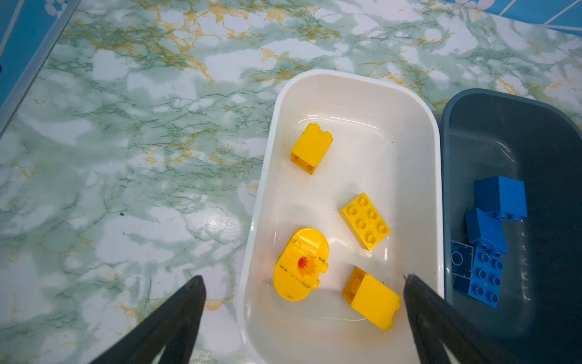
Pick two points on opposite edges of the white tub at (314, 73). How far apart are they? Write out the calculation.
Actual size ≈ 16.4 cm
Edge pixels: (252, 216), (442, 216)
Size in the image = 442 - 252 = 190 px
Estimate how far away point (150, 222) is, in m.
0.218
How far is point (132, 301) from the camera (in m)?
0.200
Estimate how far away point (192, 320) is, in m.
0.087
